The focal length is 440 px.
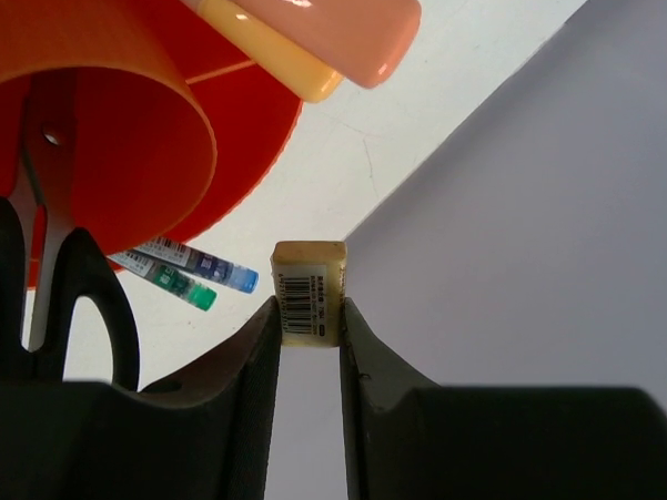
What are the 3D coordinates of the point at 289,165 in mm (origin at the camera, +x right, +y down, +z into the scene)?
(-34, -64, 329)

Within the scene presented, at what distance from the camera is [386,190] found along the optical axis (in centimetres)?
44.0

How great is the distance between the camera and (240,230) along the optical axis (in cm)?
35.9

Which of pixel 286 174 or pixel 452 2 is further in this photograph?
pixel 286 174

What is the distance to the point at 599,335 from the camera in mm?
364

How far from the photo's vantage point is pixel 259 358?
10.0 cm

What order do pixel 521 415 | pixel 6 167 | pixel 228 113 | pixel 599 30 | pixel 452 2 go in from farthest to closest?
1. pixel 599 30
2. pixel 452 2
3. pixel 228 113
4. pixel 6 167
5. pixel 521 415

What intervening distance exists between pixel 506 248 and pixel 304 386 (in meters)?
0.275

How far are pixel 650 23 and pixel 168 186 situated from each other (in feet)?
1.432

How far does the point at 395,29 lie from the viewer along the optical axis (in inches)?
4.14

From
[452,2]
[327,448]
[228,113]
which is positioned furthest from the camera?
[327,448]

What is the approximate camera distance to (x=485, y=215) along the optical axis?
1.399ft

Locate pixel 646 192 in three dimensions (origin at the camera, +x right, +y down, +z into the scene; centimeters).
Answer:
(25.9, -4.8, 35.9)

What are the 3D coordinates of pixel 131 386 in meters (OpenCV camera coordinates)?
(-0.058, 0.039, 0.122)

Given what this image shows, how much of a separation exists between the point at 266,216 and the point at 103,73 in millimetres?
233

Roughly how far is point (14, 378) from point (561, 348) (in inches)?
15.58

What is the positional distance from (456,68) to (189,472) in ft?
1.174

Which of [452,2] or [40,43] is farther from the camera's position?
[452,2]

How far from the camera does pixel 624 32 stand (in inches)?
15.06

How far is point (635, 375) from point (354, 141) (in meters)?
0.295

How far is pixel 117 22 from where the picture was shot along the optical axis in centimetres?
10.2

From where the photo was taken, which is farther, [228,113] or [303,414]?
[303,414]

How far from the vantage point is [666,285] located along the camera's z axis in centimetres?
34.5
